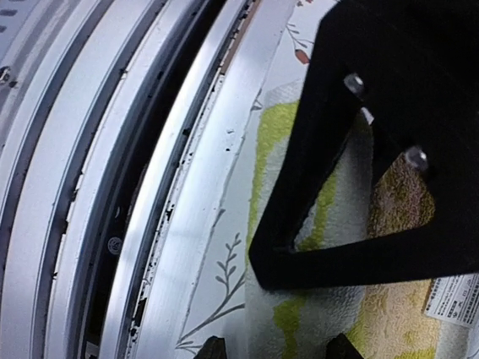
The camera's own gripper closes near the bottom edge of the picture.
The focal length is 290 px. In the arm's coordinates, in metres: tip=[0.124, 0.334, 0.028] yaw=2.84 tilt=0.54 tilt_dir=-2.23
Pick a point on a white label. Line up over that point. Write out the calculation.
White label: pixel (457, 297)
Spot straight below the gripper: (275, 347)
Gap right in the image ≈ 0.093 m
Gap up in the image ≈ 0.004 m
Image right, in the arm's axes = (cos(yaw), sin(yaw)) = (cos(2.84), sin(2.84)) = (-0.955, 0.297)
Image up, in the arm's axes = (-sin(yaw), cos(yaw)) = (-0.297, -0.955)
Move = gap right * image right + gap up * image up = 0.093 * (-0.955, 0.297) + 0.004 * (-0.297, -0.955) = (-0.090, 0.024) m
Goal = tip + move = (0.124, 0.334) + (-0.090, 0.024) = (0.034, 0.358) m
Distance to move = sqrt((-0.090)^2 + 0.024^2) = 0.093 m
Lined up before moving (within 0.02 m)? 0.093 >= 0.02, so no
